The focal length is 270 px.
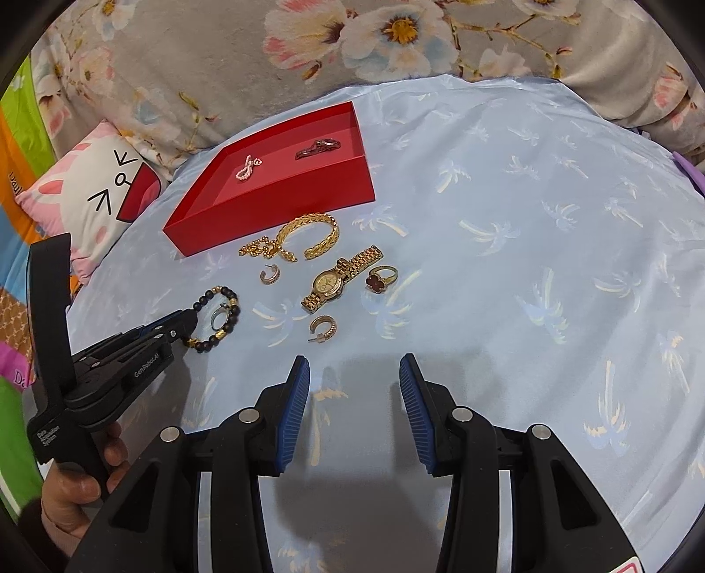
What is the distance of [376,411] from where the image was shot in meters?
0.138

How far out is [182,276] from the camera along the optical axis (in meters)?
0.268

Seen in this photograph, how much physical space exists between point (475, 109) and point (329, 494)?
1.527 feet

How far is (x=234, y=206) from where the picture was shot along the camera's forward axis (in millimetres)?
242

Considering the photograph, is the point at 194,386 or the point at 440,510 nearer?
the point at 440,510

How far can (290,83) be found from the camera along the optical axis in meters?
0.430

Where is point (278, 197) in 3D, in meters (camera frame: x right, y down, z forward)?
(-0.072, -0.094, 0.239)

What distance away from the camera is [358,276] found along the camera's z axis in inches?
7.83

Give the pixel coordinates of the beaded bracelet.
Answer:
(220,318)

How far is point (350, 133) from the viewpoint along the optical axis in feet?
1.229

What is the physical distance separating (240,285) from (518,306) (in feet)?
0.717

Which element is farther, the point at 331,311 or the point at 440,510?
the point at 331,311

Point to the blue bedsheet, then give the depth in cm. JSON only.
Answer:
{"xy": [507, 265], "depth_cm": 17.0}

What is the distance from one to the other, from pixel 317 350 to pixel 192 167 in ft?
1.827

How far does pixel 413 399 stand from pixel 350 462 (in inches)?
2.58

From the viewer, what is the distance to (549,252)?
6.52 inches

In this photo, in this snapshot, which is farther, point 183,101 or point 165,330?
point 183,101

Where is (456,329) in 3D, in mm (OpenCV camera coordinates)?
(61, 20, 154)

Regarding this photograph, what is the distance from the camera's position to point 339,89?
1.442 feet
